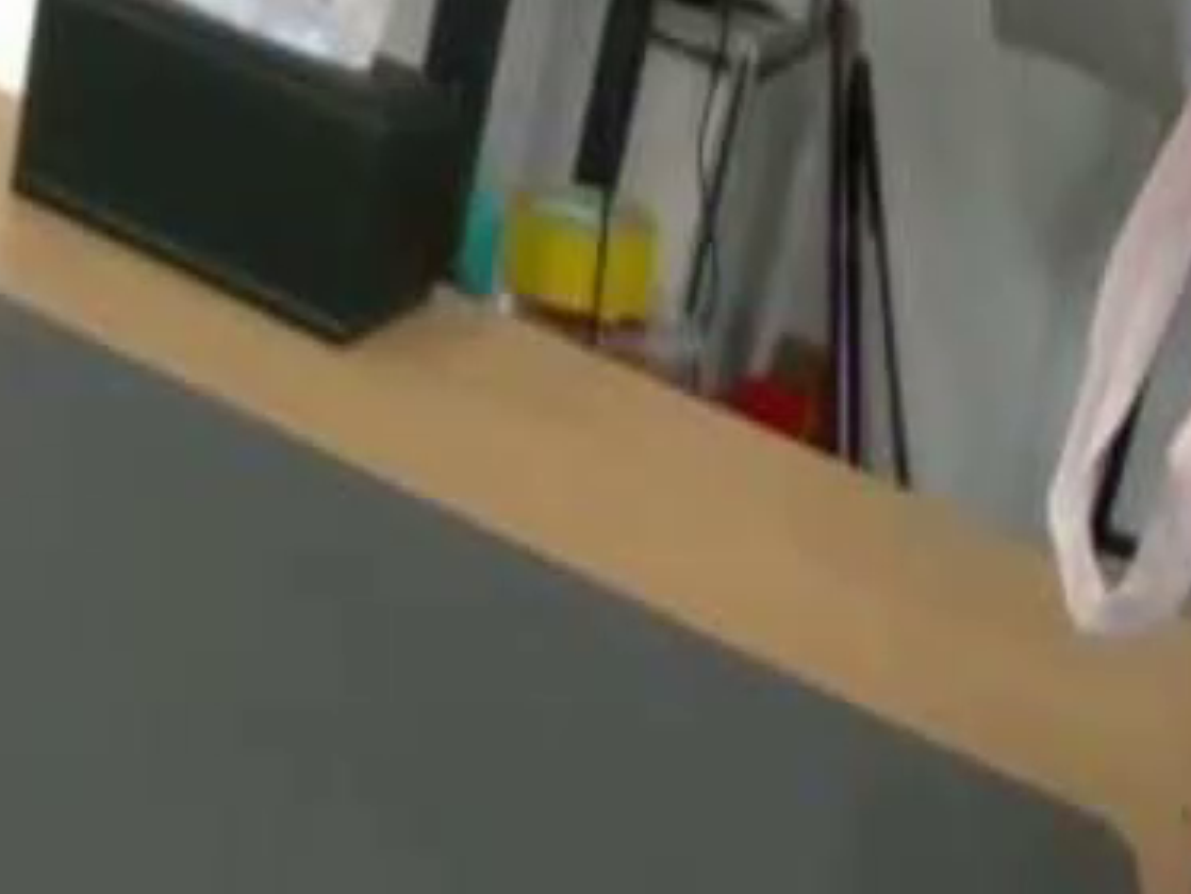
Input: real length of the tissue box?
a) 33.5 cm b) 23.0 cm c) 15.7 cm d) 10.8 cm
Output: b
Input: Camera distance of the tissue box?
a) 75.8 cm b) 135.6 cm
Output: a
